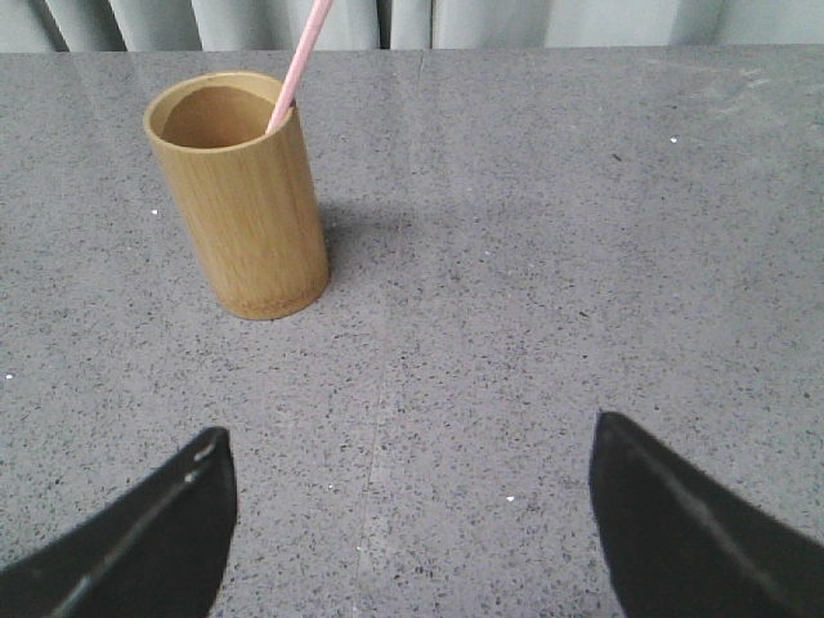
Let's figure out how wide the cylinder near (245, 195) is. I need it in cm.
7.3 centimetres
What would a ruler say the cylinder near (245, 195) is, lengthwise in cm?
14.9 centimetres
